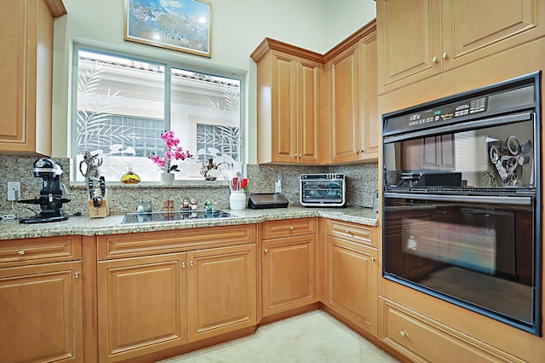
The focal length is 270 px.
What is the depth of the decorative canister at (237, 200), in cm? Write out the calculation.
Endpoints: (237, 190), (237, 210)
Physical span ~ 19.6 cm
Span in pixels = 210 - 190 = 20 px
Distance from the camera = focal length * physical span / span in pixels = 270 * 19.6 / 20 = 264.6 cm
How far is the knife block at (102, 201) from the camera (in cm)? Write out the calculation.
Endpoints: (105, 193), (105, 217)
Physical span ~ 18.0 cm
Span in pixels = 217 - 193 = 24 px
Distance from the camera = focal length * physical span / span in pixels = 270 * 18.0 / 24 = 202.5 cm
